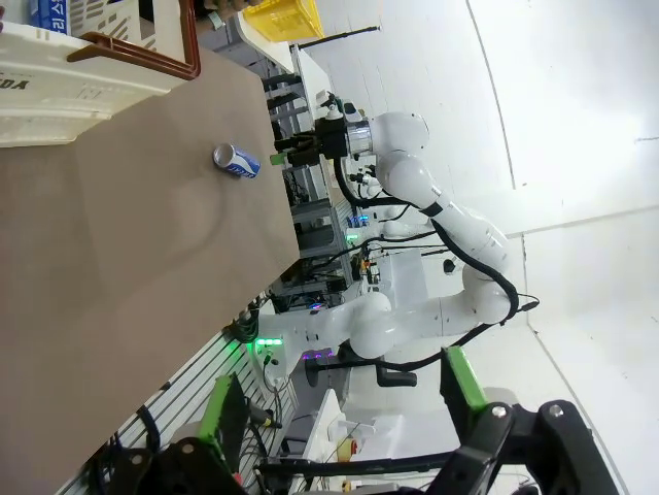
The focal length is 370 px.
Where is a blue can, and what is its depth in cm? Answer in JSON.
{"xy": [237, 161], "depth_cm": 74.3}
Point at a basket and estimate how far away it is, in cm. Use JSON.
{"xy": [62, 73], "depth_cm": 19.5}
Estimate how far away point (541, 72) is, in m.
3.576
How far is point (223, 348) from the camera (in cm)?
90.7
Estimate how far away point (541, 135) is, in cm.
377.8
